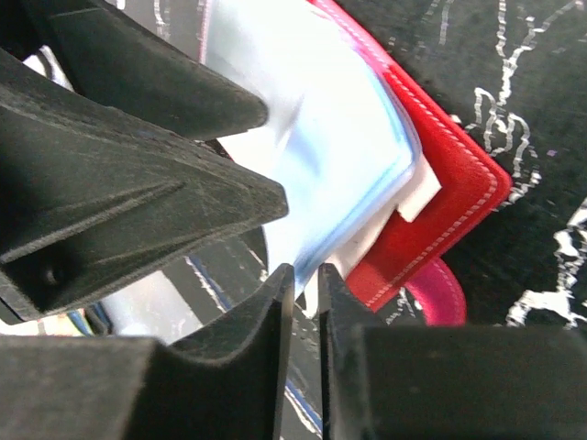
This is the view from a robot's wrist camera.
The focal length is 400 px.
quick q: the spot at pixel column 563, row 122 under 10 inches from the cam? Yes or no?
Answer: Yes.
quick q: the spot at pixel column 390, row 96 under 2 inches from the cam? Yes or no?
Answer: No.
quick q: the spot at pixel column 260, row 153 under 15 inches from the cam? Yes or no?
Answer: Yes.
